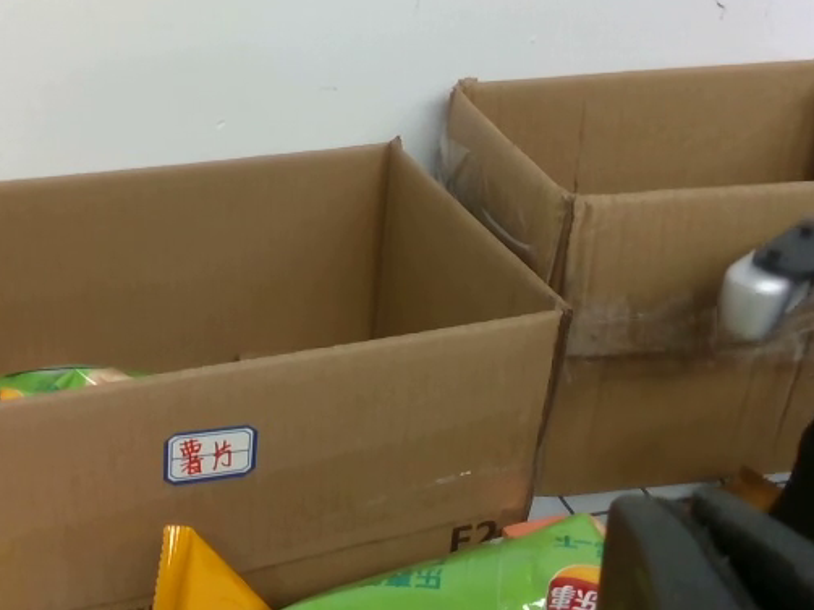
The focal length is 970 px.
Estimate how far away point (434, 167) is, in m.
0.631
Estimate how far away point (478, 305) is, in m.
0.509
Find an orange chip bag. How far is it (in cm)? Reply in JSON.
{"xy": [203, 601], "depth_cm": 35.8}
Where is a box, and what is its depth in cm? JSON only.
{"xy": [693, 410], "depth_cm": 52.9}
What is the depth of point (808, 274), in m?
0.407
